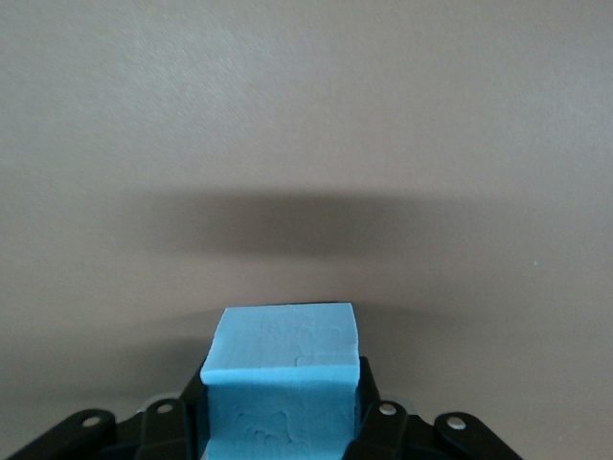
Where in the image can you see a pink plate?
I don't see the pink plate anywhere in the frame.
